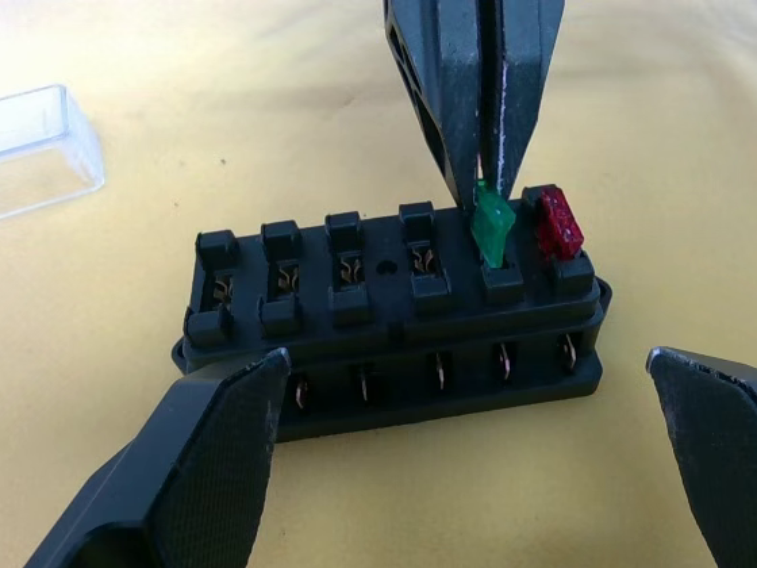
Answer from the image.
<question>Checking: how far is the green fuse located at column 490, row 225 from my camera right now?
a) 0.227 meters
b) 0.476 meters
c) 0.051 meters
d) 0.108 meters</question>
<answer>d</answer>
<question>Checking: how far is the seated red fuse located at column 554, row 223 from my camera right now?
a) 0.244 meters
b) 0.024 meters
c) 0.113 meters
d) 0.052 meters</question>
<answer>c</answer>
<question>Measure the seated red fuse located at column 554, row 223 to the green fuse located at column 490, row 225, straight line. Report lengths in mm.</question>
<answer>15 millimeters</answer>
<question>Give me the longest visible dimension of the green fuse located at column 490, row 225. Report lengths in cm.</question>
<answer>1.6 centimeters</answer>
